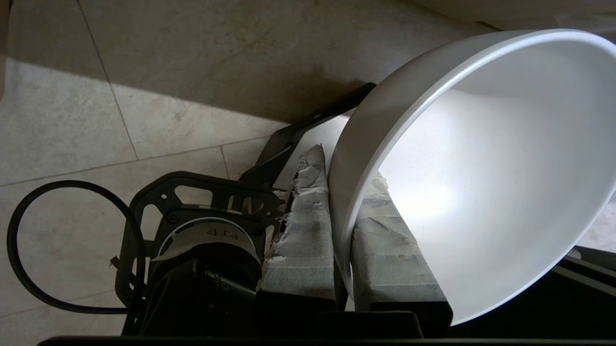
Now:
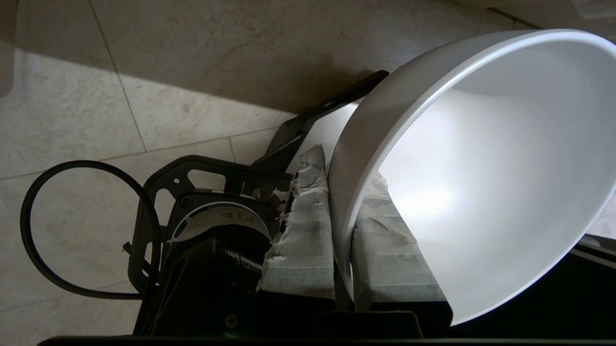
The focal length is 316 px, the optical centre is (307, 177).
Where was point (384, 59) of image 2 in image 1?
[374, 70]
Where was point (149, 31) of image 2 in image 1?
[141, 41]
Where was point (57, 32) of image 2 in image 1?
[50, 42]
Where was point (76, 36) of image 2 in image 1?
[68, 46]
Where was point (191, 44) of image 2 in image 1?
[183, 54]
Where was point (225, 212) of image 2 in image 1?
[211, 227]
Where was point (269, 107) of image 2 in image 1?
[260, 117]
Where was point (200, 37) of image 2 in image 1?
[192, 47]
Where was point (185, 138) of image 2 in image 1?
[177, 147]
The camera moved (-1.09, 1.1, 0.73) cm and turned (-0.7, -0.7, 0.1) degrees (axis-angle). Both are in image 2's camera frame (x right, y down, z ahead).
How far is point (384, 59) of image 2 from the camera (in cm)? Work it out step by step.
Match in image 1: (374, 70)
Lens distortion: small
With the camera's turn undone = (374, 70) rotated by (0.7, 0.7, -0.1) degrees = (378, 65)
Disparity in x = 378 − 384 = -6 px, too small to triangulate
Depth by eye ≈ 72.3 cm
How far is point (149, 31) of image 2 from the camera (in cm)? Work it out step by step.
Match in image 1: (141, 41)
Lens distortion: small
With the camera's turn undone = (141, 41) rotated by (0.7, 0.7, -0.1) degrees = (145, 38)
Disparity in y = 38 − 31 = 7 px, too small to triangulate
Depth by eye ≈ 60.5 cm
